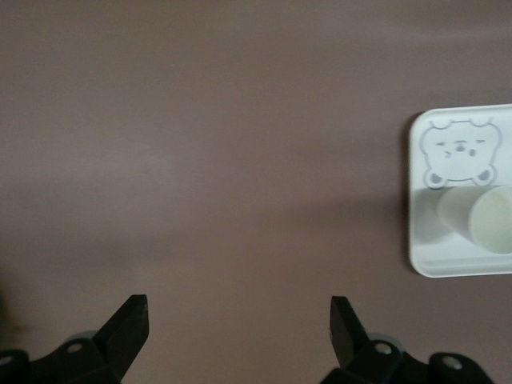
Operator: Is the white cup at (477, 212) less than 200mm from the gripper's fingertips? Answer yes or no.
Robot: No
